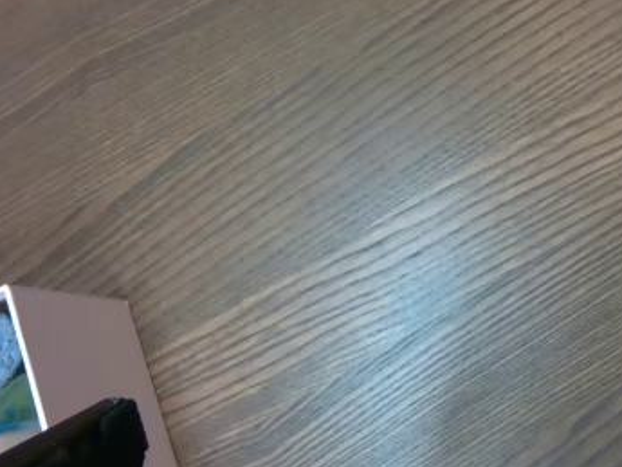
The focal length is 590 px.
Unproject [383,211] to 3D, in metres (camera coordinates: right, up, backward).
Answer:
(0.048, 0.014, -0.382)

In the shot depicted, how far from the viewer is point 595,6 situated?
369 millimetres

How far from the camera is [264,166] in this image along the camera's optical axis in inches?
16.17

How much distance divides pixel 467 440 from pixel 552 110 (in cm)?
21.6

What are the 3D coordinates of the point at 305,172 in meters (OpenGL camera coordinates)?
(-0.002, 0.042, -0.402)

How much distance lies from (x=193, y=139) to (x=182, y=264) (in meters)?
0.088

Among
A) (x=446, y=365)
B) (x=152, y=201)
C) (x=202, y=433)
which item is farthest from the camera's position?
(x=152, y=201)

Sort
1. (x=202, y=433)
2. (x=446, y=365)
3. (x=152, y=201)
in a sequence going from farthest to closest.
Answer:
(x=152, y=201) > (x=202, y=433) > (x=446, y=365)

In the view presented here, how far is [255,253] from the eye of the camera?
400 mm

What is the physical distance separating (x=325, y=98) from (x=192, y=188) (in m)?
0.111

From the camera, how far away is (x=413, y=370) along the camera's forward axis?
0.356 metres

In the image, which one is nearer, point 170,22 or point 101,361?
point 101,361

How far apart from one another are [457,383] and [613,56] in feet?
0.779

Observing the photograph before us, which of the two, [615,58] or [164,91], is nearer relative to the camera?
[615,58]

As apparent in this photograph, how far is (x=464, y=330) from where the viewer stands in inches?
13.88

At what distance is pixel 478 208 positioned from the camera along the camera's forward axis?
36.5cm

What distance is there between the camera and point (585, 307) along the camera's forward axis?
33.5 cm

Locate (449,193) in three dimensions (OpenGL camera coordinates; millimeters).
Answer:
(90, 26, -372)

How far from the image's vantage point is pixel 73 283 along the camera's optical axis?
431mm

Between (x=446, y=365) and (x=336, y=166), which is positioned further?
(x=336, y=166)

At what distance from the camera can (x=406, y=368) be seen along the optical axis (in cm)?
35.8

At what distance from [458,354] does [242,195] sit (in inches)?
7.04

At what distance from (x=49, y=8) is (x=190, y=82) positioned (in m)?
0.140
